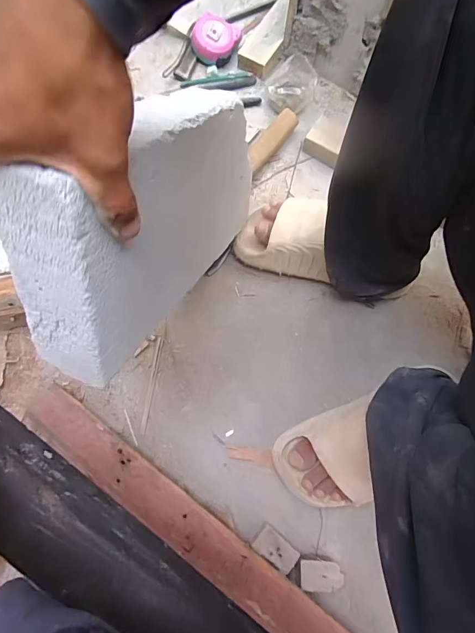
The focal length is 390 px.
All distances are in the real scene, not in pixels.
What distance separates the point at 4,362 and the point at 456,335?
2.282ft

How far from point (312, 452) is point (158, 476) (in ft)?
0.680

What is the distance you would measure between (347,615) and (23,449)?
0.497 metres

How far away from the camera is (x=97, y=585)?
23.5 cm

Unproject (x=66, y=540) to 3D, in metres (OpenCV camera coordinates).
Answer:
(-0.106, 0.139, 0.238)

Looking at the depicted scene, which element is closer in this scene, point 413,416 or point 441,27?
point 441,27

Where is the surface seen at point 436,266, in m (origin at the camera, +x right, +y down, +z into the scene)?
(0.330, -0.083, 0.651)

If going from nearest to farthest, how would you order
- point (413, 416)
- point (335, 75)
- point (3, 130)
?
point (3, 130)
point (413, 416)
point (335, 75)

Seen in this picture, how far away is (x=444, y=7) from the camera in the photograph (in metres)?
0.230

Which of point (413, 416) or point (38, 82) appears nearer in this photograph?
point (38, 82)

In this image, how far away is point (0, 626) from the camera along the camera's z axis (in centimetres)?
15.7

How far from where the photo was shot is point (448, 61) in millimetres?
245

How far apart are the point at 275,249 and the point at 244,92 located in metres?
0.351

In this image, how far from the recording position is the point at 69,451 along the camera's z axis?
492 millimetres

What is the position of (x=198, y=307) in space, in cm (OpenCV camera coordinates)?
(-6.2, -1.4, 61.0)

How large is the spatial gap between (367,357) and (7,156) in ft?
1.752

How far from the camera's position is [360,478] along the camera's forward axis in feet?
1.668

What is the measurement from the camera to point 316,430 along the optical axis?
0.532m

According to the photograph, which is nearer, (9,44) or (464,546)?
(9,44)

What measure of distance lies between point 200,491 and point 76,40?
0.524 m

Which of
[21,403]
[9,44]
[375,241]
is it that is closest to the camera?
[9,44]

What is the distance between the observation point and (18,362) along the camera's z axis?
0.571m

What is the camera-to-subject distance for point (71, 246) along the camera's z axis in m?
0.255
